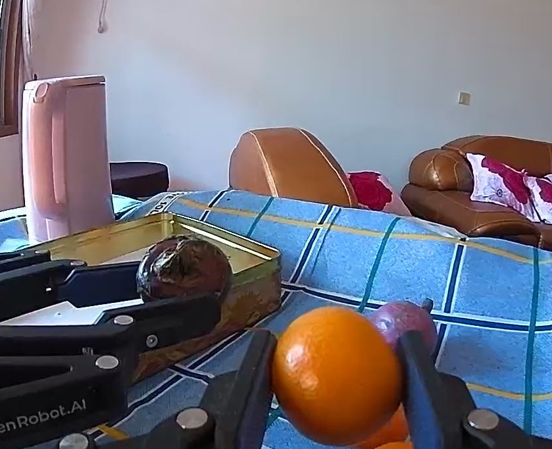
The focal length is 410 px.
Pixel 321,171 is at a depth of 54.6 inches.
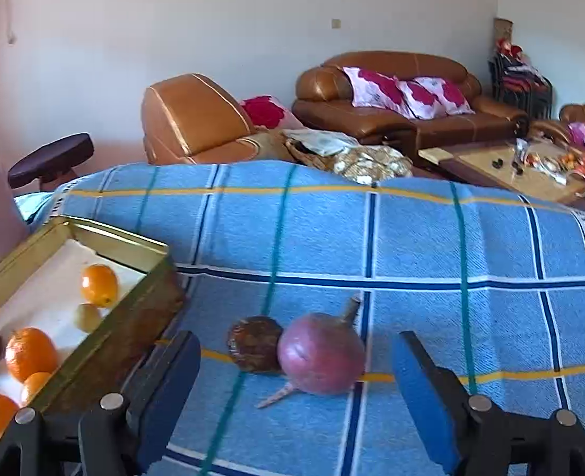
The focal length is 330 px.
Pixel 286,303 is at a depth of 9.7 inches.
